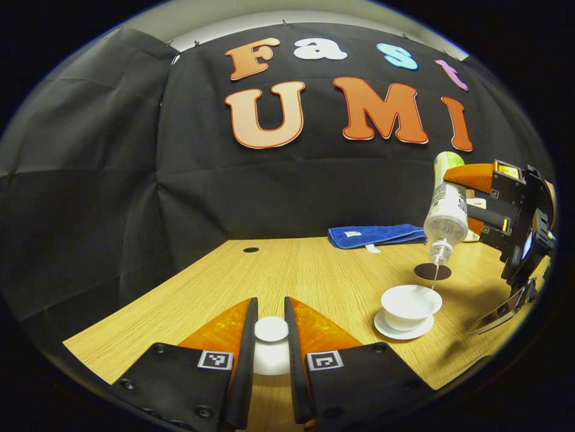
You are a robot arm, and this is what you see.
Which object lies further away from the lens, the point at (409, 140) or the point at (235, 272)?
The point at (409, 140).
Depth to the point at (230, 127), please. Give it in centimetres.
65.6 cm.
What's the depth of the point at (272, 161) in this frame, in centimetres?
68.2 cm.
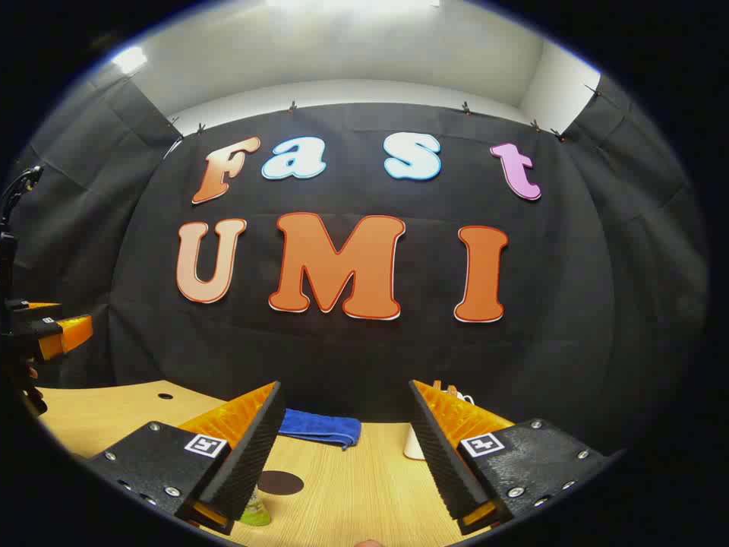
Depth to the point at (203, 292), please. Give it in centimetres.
63.2 cm.
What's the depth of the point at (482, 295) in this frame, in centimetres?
60.3 cm.
